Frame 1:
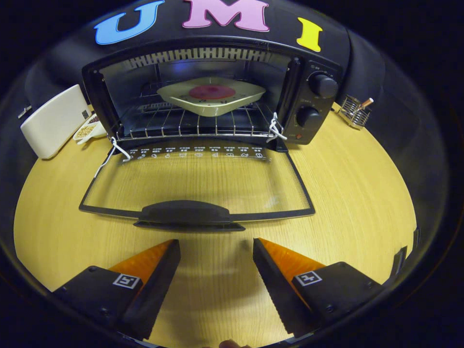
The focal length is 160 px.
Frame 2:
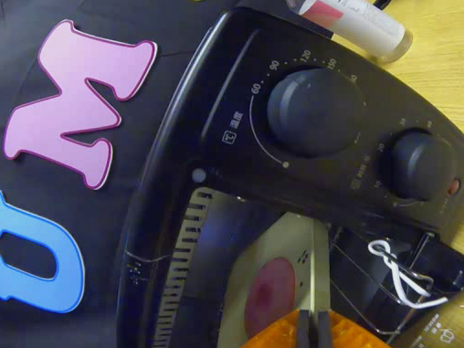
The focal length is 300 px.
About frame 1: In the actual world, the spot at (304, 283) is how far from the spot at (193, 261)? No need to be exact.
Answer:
approx. 5 inches
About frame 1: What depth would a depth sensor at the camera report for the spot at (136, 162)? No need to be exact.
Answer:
approx. 9 inches
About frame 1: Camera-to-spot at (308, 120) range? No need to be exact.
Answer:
approx. 7 inches
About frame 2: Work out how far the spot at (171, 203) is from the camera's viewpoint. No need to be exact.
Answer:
approx. 5 inches
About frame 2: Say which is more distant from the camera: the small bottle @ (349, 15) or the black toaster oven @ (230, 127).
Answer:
the small bottle
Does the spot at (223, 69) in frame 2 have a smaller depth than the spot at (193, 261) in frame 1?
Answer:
yes
